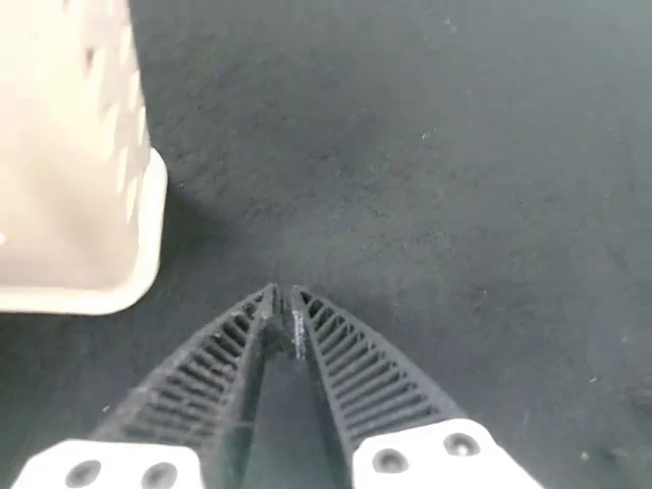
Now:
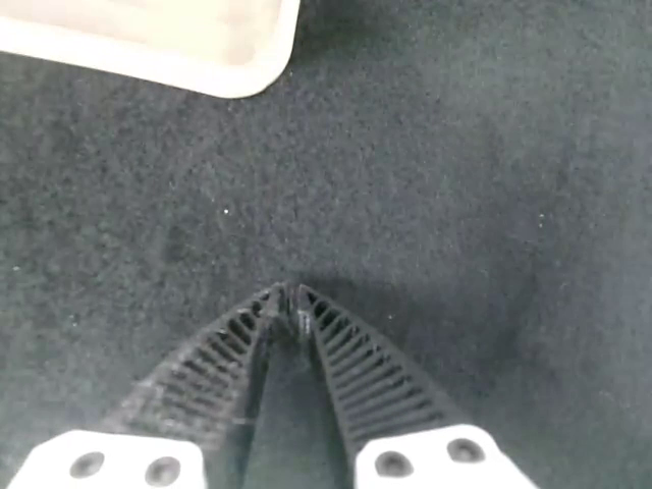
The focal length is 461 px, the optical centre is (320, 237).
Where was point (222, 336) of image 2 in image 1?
on the gripper
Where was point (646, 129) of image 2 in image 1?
[441, 268]
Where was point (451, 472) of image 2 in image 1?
on the gripper
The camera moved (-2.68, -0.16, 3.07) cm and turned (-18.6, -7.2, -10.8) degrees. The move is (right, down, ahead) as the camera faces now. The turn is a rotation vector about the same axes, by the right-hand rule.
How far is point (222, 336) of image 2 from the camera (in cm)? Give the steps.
In image 1: it moves with the camera, so can't triangulate
Depth ≈ 10.2 cm
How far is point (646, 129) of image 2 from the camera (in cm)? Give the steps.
In image 1: (441, 268)
Lens distortion: small
With the camera's turn undone = (441, 268) rotated by (18.6, 7.2, 10.8) degrees = (515, 144)
Parallax in x = 515 - 646 = -131 px
Pixels from centre = 515 - 320 = 195 px
Depth = (focal length × move right - pixels from centre × move ahead) / parallax = (461 × (-2.68) - 195 × 3.07) / (-131) = (-1235.48 - 598.65) / (-131) = -1834.13 / (-131) = 14.0 cm
